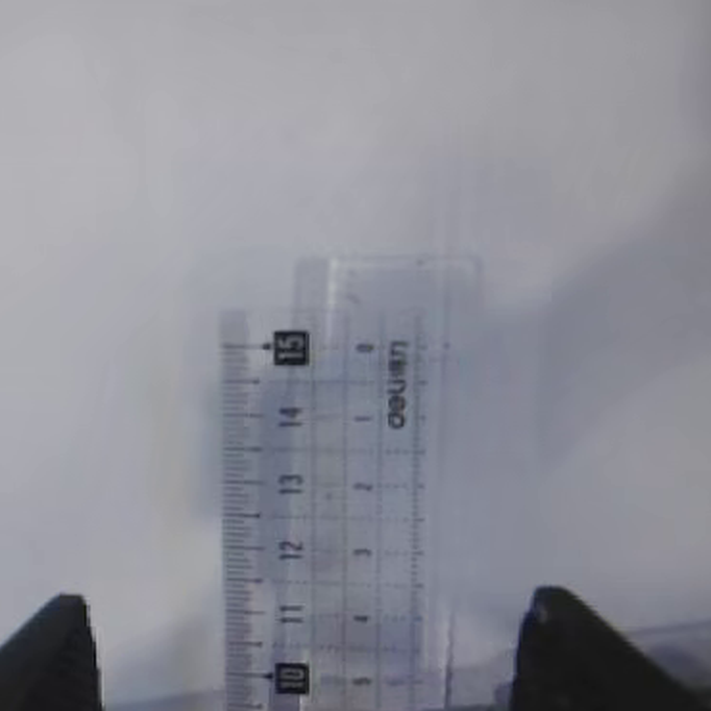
From the camera's perspective on the wrist, up or down to point at the ruler at (333, 389)?
Up

